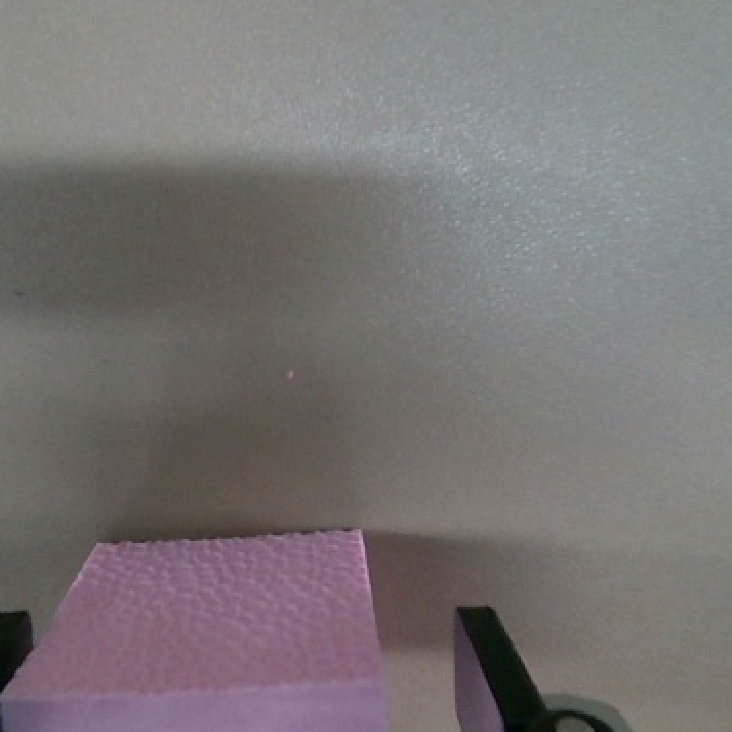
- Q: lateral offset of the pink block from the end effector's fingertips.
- left 0.5 centimeters
